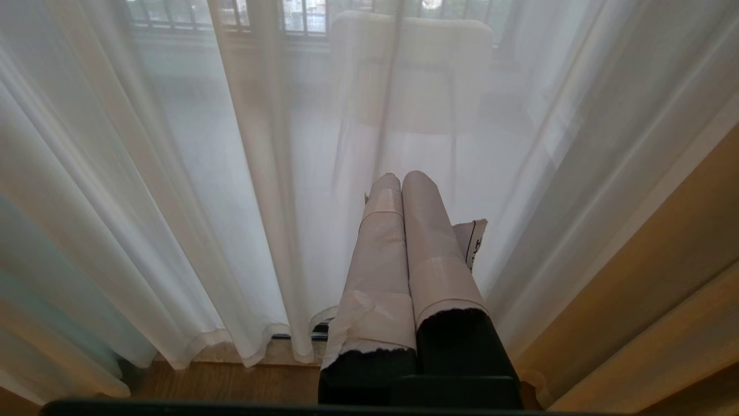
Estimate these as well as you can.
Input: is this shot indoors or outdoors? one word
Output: Indoors
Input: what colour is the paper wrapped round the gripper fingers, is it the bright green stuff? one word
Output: White
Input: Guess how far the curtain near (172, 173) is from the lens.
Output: 69.1 cm or so.
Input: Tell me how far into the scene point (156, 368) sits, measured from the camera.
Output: Estimated at 108.2 cm.
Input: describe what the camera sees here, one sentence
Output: A gripper with two paper-wrapped fingers points at sheer white curtains, with a pale chair and a railing visible through them and a tan drape on the right.
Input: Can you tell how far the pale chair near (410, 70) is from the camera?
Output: The depth is 54.3 cm.
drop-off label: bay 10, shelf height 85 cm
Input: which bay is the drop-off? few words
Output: Bay 10
